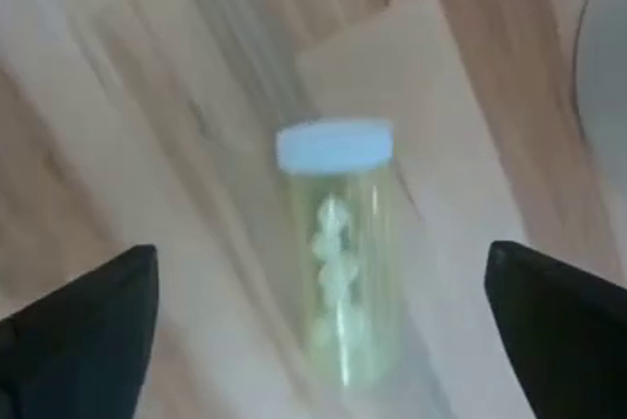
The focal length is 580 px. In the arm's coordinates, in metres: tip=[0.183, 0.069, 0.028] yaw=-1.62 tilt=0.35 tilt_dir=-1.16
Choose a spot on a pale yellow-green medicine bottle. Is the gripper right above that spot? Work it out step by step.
Pale yellow-green medicine bottle: at (341, 280)
Where the gripper would land: (261, 214)
Offset right in the image: about 0.023 m
Offset up in the image: about -0.020 m
Image right, in the arm's axes = (cos(yaw), sin(yaw)) = (cos(-1.62), sin(-1.62)) = (-0.049, -0.999)
Image up, in the arm's axes = (-sin(yaw), cos(yaw)) = (0.999, -0.049)
Move = offset right * image right + offset up * image up = 0.023 * (-0.049, -0.999) + (-0.020) * (0.999, -0.049) = (-0.021, -0.022) m
New position = tip + move = (0.183, 0.069) + (-0.021, -0.022) = (0.162, 0.047) m
Length of the move = sqrt((-0.021)^2 + (-0.022)^2) = 0.030 m
Lined up (within 0.02 m)? 0.030 >= 0.02, so no
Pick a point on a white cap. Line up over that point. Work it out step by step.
White cap: at (335, 147)
Where the gripper would land: (261, 214)
Offset right in the image: about 0.018 m
Offset up in the image: about 0.018 m
Image right, in the arm's axes = (cos(yaw), sin(yaw)) = (cos(-1.62), sin(-1.62)) = (-0.049, -0.999)
Image up, in the arm's axes = (-sin(yaw), cos(yaw)) = (0.999, -0.049)
Move = offset right * image right + offset up * image up = 0.018 * (-0.049, -0.999) + 0.018 * (0.999, -0.049) = (0.017, -0.019) m
New position = tip + move = (0.183, 0.069) + (0.017, -0.019) = (0.200, 0.050) m
Length of the move = sqrt(0.017^2 + (-0.019)^2) = 0.025 m
Lined up before moving (within 0.02 m)? 0.025 >= 0.02, so no
